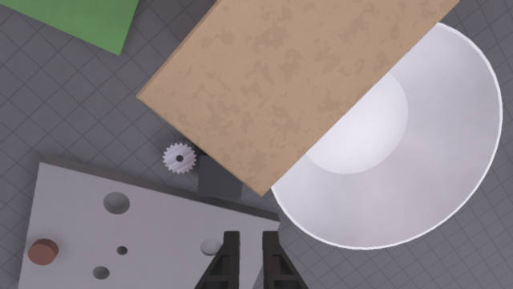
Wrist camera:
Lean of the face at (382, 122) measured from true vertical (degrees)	90
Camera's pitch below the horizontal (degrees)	69
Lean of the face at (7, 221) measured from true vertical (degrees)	90
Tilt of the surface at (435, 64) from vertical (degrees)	32
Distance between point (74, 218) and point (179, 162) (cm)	9.2
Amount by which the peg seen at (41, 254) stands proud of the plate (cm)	0.7
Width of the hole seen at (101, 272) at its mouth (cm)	1.4
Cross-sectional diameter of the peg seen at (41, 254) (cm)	1.9
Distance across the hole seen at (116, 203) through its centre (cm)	2.0
